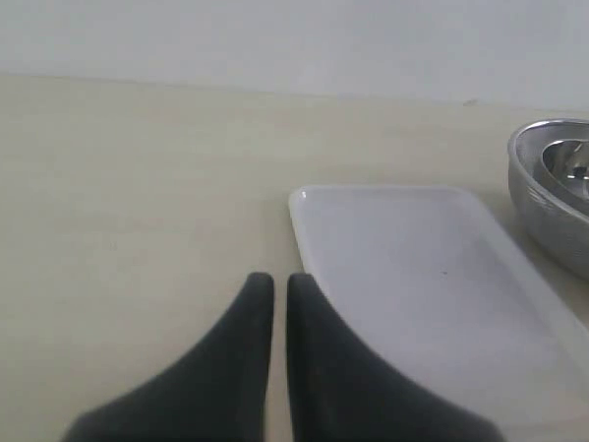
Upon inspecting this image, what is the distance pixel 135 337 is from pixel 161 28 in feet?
1.366

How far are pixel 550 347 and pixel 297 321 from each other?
0.983 ft

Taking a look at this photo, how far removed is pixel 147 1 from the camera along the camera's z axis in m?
0.556

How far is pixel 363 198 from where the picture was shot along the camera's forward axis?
17.81 inches

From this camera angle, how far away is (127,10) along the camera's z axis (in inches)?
22.04

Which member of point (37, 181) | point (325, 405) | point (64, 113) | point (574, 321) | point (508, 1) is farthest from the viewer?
point (508, 1)

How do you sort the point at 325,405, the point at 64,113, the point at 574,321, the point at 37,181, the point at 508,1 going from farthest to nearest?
1. the point at 508,1
2. the point at 64,113
3. the point at 37,181
4. the point at 574,321
5. the point at 325,405

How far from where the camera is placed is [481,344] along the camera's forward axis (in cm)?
32.7

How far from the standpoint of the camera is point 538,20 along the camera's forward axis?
2.021 ft

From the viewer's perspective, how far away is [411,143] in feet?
1.846

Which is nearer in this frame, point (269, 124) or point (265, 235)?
point (265, 235)

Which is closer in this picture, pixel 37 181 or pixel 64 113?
pixel 37 181

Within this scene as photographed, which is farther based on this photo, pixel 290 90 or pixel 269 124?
pixel 290 90

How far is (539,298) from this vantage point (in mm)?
369

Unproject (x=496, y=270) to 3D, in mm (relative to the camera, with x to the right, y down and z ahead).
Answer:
(159, 39, 390)

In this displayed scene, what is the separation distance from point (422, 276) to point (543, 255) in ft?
0.386

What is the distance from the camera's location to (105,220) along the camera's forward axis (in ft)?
1.263

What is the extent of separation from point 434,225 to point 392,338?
142 mm

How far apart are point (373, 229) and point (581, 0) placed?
45.3 centimetres

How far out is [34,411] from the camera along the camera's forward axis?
0.255 meters

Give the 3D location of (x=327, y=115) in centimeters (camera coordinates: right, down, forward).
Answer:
(4.2, -13.2, 60.0)

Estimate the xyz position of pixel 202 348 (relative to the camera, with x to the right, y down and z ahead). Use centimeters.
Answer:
(-1.5, 2.1, 8.1)

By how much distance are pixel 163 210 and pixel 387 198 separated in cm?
20.5
